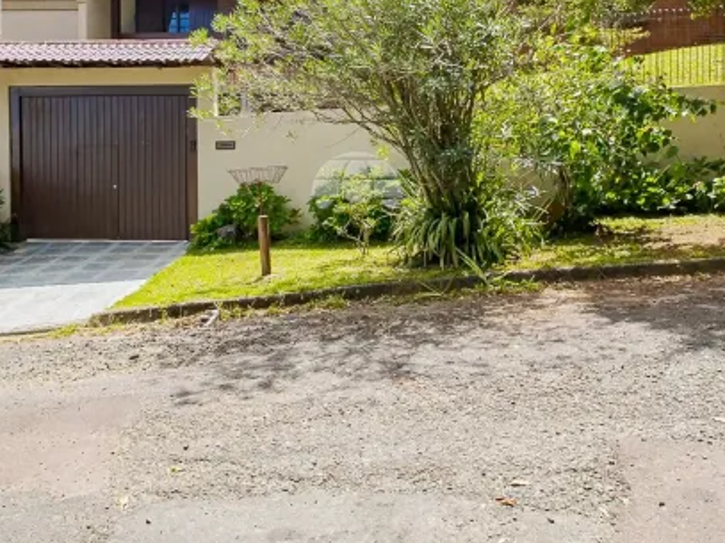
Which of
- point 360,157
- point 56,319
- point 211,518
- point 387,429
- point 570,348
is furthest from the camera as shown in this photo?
point 360,157

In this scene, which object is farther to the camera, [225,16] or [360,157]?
[360,157]

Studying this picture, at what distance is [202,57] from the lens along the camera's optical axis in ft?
33.2

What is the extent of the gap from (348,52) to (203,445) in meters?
4.16

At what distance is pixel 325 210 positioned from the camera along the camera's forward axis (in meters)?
10.2

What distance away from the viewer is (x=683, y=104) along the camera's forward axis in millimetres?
9368

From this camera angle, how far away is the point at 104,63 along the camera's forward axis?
33.8 ft

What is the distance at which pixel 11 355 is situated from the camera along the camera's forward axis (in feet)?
20.0

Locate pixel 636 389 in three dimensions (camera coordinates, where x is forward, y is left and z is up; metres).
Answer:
(4.16, -1.43, -0.60)

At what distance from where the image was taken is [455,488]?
319cm

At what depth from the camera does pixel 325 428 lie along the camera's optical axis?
12.9 feet

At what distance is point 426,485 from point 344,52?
467 cm

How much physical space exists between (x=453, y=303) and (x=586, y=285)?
131cm

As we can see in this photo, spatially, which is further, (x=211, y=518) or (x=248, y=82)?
(x=248, y=82)

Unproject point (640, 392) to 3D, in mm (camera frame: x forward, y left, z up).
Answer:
(4097, -1430, -609)

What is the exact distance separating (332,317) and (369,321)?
1.25 feet

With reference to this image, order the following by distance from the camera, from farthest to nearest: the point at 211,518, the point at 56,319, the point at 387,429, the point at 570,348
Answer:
the point at 56,319 > the point at 570,348 > the point at 387,429 > the point at 211,518

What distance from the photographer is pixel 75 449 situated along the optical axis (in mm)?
3931

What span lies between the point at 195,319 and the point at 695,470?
14.7 ft

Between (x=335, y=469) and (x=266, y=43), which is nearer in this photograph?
(x=335, y=469)

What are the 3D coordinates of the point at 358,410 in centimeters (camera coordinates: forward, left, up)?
(416, 2, -71)

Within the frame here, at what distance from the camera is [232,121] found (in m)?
10.3

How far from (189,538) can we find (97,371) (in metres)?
2.69
